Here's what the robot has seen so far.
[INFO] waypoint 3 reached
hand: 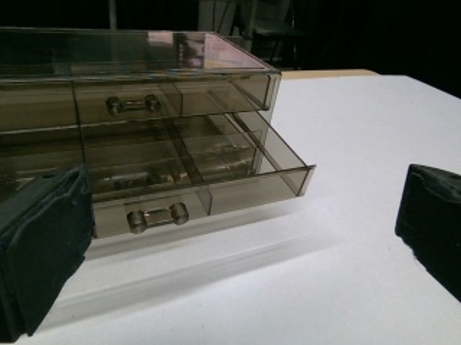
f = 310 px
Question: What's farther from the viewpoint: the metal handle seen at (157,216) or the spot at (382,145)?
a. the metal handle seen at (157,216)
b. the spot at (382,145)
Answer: b

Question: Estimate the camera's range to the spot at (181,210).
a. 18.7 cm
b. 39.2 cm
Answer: a

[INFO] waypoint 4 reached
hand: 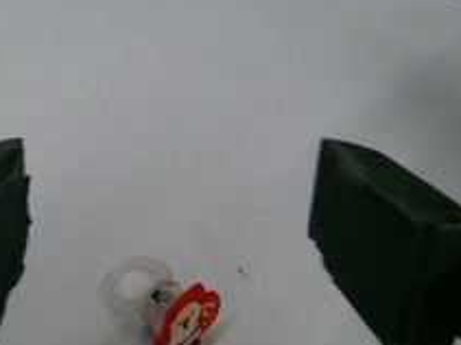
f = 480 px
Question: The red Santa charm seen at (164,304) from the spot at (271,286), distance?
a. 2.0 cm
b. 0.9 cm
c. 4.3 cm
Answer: c

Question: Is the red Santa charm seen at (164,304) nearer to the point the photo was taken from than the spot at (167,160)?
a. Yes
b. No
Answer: a

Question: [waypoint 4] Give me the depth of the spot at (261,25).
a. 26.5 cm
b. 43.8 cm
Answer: a

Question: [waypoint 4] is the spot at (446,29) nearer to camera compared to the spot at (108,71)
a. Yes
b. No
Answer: b

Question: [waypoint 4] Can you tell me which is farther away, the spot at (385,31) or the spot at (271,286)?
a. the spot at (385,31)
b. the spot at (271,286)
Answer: a

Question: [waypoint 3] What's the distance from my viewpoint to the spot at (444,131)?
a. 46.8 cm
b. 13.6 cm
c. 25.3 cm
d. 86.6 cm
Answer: a

